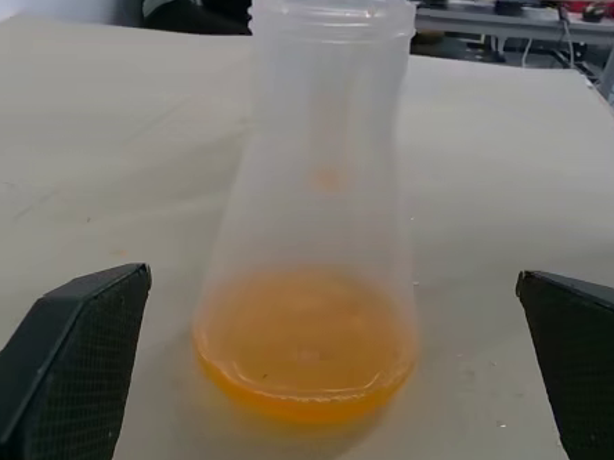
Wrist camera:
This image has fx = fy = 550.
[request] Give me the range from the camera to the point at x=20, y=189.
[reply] about 31.4 centimeters
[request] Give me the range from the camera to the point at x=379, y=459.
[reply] about 17.3 centimeters
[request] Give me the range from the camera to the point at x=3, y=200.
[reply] about 30.2 centimeters
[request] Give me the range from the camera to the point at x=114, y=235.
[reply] about 27.9 centimeters
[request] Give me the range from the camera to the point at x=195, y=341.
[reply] about 20.5 centimeters
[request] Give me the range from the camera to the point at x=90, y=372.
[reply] about 7.2 centimeters
